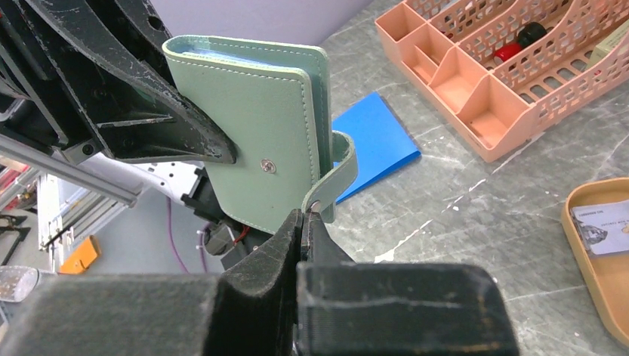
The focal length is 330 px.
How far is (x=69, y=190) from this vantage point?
0.974 m

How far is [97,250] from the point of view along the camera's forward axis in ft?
2.585

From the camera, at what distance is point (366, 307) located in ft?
0.102

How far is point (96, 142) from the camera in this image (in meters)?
0.186

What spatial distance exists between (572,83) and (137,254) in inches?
33.49

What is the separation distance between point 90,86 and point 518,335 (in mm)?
496

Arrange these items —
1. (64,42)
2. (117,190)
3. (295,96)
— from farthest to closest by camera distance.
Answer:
1. (117,190)
2. (64,42)
3. (295,96)

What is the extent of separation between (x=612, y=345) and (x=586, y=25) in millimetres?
432

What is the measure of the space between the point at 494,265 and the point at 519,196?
107 mm

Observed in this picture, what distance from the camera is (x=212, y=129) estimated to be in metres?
0.159

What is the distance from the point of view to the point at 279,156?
15.6cm

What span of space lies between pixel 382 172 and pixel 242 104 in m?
0.437

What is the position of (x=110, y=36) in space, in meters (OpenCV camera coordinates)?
(-0.095, -0.066, 0.153)

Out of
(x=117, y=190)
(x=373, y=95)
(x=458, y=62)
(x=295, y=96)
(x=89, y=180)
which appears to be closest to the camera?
(x=295, y=96)

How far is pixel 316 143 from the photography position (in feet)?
0.475

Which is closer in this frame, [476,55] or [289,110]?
[289,110]

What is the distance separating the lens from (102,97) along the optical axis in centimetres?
17.3

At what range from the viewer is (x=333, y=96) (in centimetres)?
69.9

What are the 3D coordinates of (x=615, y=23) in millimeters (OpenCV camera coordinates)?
(466, -240, 495)

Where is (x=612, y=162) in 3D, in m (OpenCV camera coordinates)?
(0.405, -0.020, 0.434)

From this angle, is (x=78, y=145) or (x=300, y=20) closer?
(x=78, y=145)

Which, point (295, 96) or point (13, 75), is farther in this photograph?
point (13, 75)

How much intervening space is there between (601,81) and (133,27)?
0.568 metres
